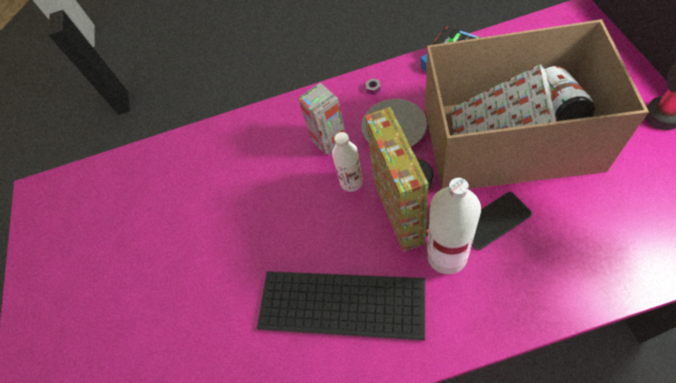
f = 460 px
Prompt: How far does the camera sit from the phone near (499, 219)?
Response: around 40.8 inches

Prompt: What's the as-the-crow-flies distance from the book near (508, 104) to the box near (398, 179)?
Response: around 16.0 inches

Prompt: Estimate the camera's range to the book near (508, 104).
Response: around 41.4 inches

